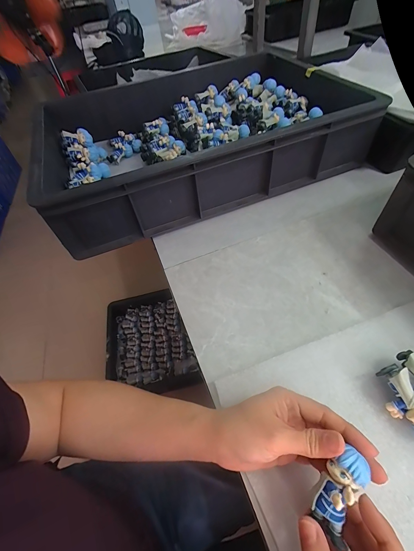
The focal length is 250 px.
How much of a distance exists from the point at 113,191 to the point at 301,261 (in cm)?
28.9

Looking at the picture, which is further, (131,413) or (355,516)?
(131,413)

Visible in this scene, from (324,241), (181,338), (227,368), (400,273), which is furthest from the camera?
(181,338)

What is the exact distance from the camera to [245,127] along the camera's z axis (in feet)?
1.69

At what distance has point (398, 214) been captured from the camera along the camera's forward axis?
353 mm

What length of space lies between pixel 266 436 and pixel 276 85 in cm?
72.8

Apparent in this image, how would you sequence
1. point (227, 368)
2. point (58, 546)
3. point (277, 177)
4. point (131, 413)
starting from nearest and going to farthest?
point (58, 546), point (131, 413), point (227, 368), point (277, 177)

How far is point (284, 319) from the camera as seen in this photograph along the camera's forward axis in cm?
33.0

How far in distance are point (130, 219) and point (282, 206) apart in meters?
0.27

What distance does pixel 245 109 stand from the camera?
0.56m

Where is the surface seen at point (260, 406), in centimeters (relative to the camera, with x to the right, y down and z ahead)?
(4.7, 11.4, 22.0)

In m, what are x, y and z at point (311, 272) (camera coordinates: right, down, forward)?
(0.153, -0.005, 0.370)

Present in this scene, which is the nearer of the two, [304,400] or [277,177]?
[304,400]

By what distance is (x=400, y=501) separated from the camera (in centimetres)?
21.4

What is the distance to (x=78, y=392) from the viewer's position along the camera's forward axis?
281 millimetres

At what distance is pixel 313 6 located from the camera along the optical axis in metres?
0.68

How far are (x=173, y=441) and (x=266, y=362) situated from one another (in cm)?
12.5

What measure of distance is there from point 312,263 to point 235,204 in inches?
6.97

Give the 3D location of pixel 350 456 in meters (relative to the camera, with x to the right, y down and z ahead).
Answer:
(0.104, 0.132, 0.184)

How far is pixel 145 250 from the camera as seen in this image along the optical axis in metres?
1.51

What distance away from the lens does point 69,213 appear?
33.6 cm

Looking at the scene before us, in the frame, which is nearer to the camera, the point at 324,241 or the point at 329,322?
the point at 329,322

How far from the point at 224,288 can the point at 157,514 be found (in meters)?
0.32
